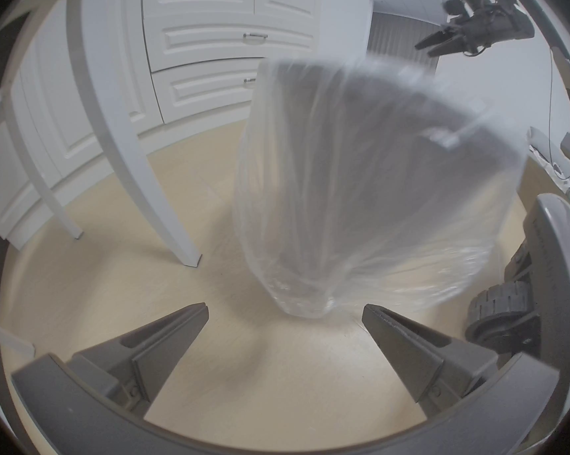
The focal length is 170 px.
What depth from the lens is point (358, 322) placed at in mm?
212

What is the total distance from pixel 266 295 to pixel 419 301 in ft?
0.818

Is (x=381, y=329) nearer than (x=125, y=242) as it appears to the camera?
Yes

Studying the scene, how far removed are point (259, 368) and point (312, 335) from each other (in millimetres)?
78

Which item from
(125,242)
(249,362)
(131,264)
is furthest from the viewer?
(125,242)

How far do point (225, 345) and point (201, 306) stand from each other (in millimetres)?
143

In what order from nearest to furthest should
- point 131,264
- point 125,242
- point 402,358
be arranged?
point 402,358 → point 131,264 → point 125,242

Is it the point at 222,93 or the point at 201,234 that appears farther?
the point at 222,93

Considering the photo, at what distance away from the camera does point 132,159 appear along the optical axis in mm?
108

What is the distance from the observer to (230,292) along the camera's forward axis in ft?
0.748

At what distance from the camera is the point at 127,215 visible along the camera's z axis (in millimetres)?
309

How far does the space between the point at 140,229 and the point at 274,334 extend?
324 mm

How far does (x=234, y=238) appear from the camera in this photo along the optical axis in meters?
0.288

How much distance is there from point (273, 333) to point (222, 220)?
0.707ft

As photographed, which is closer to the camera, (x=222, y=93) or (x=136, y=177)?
(x=136, y=177)

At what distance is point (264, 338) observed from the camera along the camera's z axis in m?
0.193

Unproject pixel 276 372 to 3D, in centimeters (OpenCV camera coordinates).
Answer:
(-1.0, 17.5, 16.8)

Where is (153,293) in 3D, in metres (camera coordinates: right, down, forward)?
(-0.200, 0.101, 0.212)

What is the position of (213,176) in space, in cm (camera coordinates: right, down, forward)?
(-17.9, -12.9, 40.2)

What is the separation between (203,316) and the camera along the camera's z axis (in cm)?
8.7

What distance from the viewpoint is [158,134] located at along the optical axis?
47.4cm

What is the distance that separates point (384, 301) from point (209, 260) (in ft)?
0.926

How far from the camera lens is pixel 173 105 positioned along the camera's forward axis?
440 millimetres
